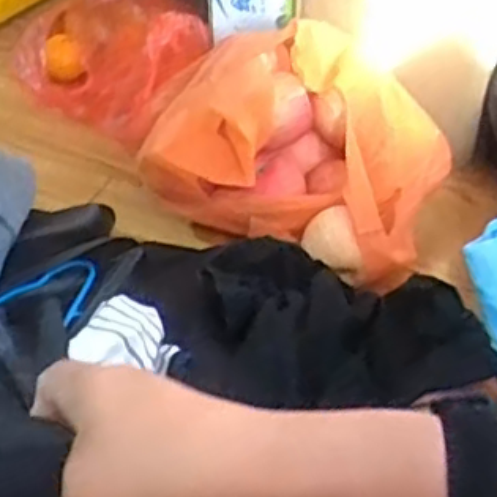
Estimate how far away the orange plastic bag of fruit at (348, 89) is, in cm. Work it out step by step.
Edge pixels: (136, 153), (415, 261)
Physical size ≈ 31.0 cm
Size in pixels = √((415 - 136)² + (261 - 153)²) = 299 px
Focal length ≈ 880 px
Depth = focal length × physical size / size in pixels = 880 × 31.0 / 299 = 91.2 cm
